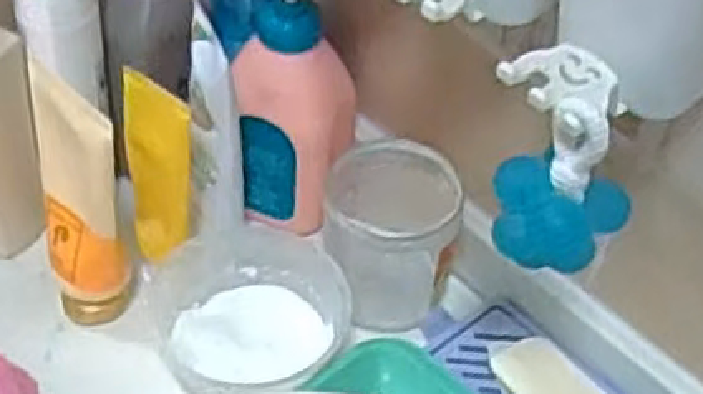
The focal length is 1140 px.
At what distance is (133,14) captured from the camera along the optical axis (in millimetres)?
688

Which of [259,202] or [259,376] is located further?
[259,202]

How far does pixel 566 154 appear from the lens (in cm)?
48.0

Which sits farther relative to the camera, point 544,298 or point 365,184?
point 365,184

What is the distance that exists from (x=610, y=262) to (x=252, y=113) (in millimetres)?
225

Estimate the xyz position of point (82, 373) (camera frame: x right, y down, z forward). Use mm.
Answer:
(-161, 105, 672)

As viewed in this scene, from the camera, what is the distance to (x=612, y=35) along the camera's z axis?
47.9 cm

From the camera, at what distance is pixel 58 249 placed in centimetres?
65.3

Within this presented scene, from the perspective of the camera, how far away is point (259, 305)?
0.695m

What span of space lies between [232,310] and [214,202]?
0.067 metres

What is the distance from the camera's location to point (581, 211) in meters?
0.483

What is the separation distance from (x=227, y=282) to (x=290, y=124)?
105 mm

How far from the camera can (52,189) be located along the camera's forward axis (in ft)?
2.115

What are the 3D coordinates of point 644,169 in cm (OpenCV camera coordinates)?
(15.2, -1.4, 59.4)

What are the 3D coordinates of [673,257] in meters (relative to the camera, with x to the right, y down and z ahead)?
(0.171, 0.032, 0.606)

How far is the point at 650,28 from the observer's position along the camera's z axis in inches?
18.08

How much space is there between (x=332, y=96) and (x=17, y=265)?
233 millimetres

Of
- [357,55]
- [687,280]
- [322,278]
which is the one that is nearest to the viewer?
[687,280]

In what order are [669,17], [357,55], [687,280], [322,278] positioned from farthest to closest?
[357,55], [322,278], [687,280], [669,17]

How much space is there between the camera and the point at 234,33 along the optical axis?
738mm

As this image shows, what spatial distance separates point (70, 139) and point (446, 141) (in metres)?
0.240

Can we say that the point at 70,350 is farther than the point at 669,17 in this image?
Yes

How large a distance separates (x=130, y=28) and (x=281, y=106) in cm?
10.3
